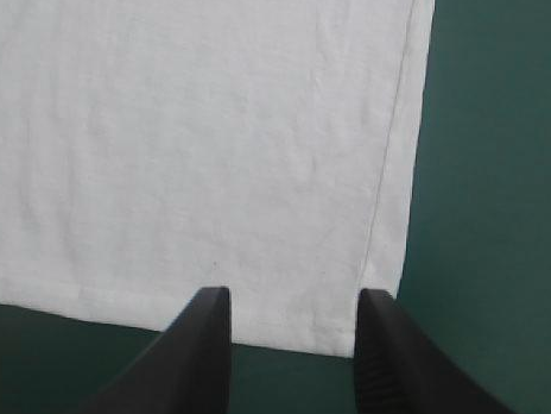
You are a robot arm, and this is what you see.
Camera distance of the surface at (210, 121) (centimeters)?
About 32.5 centimetres from the camera.
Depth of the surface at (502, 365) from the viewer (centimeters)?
Estimated at 29.3 centimetres.
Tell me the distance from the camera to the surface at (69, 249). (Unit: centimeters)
The depth is 33.6 centimetres.
